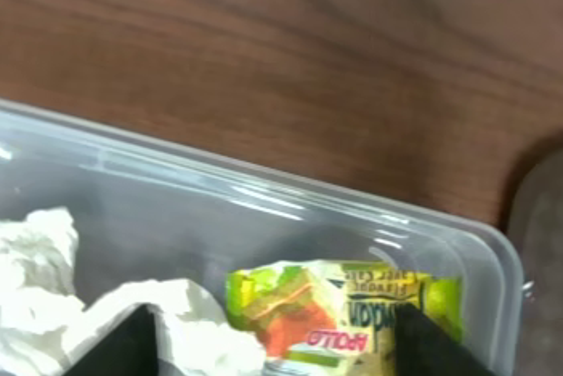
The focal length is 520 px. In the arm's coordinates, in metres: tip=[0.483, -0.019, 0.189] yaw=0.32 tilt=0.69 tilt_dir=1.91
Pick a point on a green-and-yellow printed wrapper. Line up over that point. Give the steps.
Green-and-yellow printed wrapper: pixel (334, 315)
Where the gripper would land: (274, 292)
Error right in the picture: about 0.028 m
Error up in the picture: about -0.009 m
Picture right, in the arm's axes = (cos(yaw), sin(yaw)) = (cos(0.32), sin(0.32)) = (0.949, 0.315)
Picture up, in the arm's axes = (-sin(yaw), cos(yaw)) = (-0.315, 0.949)
Move = error right * picture right + error up * picture up = 0.028 * (0.949, 0.315) + (-0.009) * (-0.315, 0.949) = (0.029, 0.000) m
Goal = tip + move = (0.483, -0.019) + (0.029, 0.000) = (0.512, -0.019) m
Distance to move = sqrt(0.029^2 + 0.000^2) = 0.029 m
Lined up before moving (within 0.02 m)? 0.029 >= 0.02, so no
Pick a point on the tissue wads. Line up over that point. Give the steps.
Tissue wads: pixel (16, 290)
Where the gripper would land: (274, 292)
Error right in the picture: about -0.121 m
Error up in the picture: about 0.000 m
Picture right, in the arm's axes = (cos(yaw), sin(yaw)) = (cos(0.32), sin(0.32)) = (0.949, 0.315)
Picture up, in the arm's axes = (-sin(yaw), cos(yaw)) = (-0.315, 0.949)
Move = error right * picture right + error up * picture up = -0.121 * (0.949, 0.315) + 0.000 * (-0.315, 0.949) = (-0.115, -0.038) m
Goal = tip + move = (0.483, -0.019) + (-0.115, -0.038) = (0.368, -0.057) m
Distance to move = sqrt((-0.115)^2 + (-0.038)^2) = 0.121 m
Lined up before moving (within 0.02 m)? 0.121 >= 0.02, so no
